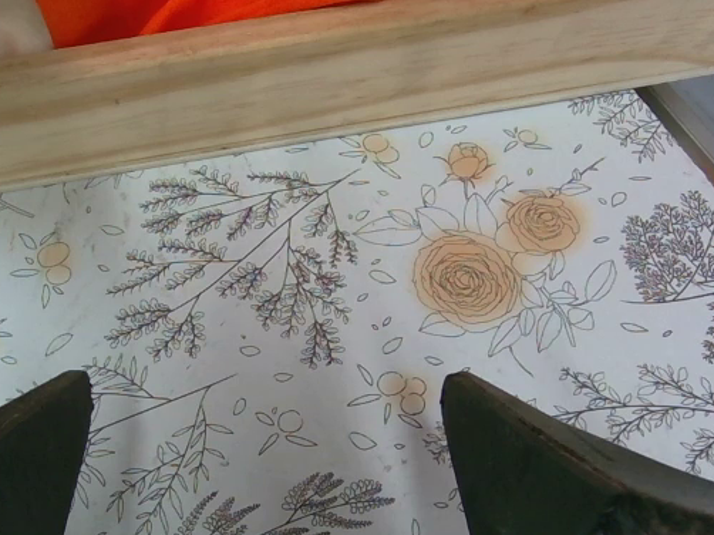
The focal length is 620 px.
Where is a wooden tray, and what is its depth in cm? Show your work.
Position in the image: (229, 93)
Opposite edges: (219, 26), (238, 149)
Size in the image = √((238 − 219)² + (149 − 26)²) = 124 px
Actual size ≈ 5.0 cm
Depth = focal length × actual size ÷ size in the image = 620 × 5.0 ÷ 124 = 25.0 cm
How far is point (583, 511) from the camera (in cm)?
8.3
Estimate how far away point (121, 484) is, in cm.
19.7
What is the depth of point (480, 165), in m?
0.25
